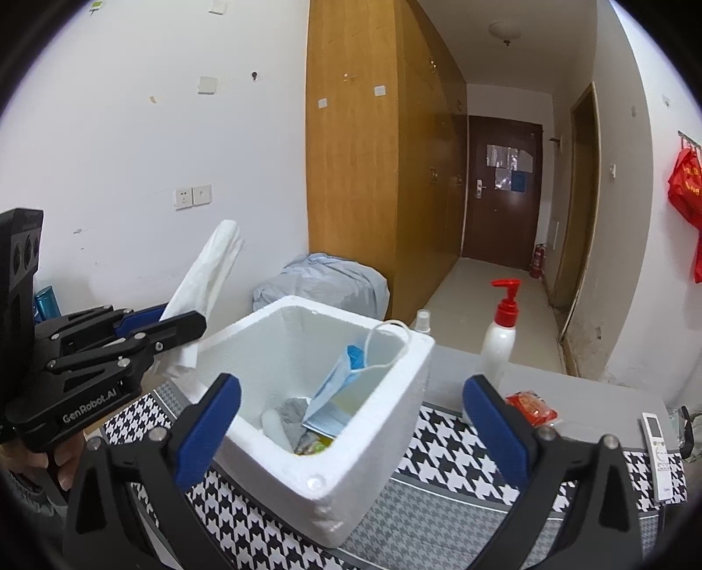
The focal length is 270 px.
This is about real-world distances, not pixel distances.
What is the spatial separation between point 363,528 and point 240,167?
135.7 cm

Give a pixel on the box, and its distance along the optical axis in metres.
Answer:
(372, 460), 0.149 metres

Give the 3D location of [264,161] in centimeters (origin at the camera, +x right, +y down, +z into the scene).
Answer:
(-44.4, -64.8, 124.5)

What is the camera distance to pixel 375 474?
17.1 cm

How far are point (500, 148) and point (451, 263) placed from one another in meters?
1.751

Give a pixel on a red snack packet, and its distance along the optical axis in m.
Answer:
(531, 408), 0.287 m

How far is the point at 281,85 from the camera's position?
1.162m

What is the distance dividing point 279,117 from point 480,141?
290.4 centimetres

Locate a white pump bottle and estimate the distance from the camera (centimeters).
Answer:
[500,334], 26.7 centimeters

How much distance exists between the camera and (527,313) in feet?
6.842

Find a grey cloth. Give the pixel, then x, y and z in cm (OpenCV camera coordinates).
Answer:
(293, 413), at (-7.0, 15.6, 29.7)

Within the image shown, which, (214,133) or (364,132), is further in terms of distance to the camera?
(364,132)

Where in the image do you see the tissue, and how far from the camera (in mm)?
(210, 271), 167 mm

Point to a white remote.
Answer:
(660, 452)

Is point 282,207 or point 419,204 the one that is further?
point 419,204

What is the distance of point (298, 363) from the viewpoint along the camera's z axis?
12.43 inches

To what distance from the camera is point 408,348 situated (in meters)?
0.216

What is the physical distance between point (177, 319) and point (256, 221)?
127.4 centimetres

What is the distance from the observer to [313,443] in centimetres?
23.4

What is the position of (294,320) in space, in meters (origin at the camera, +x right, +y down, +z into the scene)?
(-0.064, 0.040, 0.298)

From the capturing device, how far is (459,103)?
236.3cm

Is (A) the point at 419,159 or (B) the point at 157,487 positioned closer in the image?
(B) the point at 157,487

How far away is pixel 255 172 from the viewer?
121.3 centimetres
